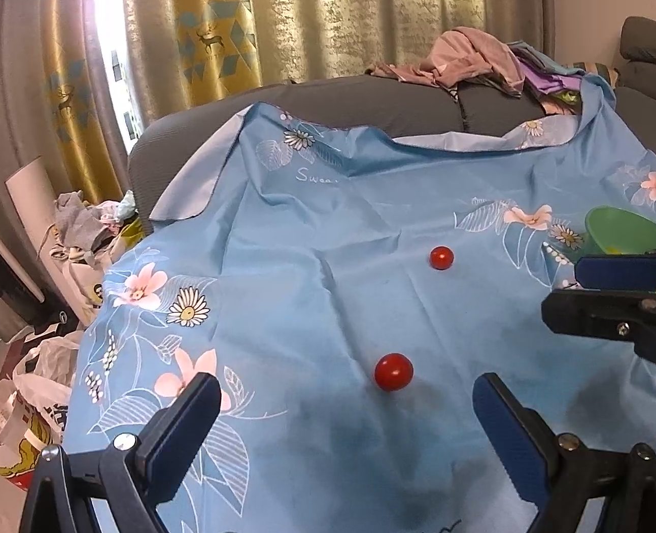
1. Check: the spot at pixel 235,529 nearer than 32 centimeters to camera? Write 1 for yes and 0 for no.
1
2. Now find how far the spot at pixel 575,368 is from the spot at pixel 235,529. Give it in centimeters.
31.0
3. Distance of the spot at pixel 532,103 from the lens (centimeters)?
62.0
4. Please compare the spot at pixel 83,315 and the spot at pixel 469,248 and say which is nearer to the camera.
spot at pixel 469,248
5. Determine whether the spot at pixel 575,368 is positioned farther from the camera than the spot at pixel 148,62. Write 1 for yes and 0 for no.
0
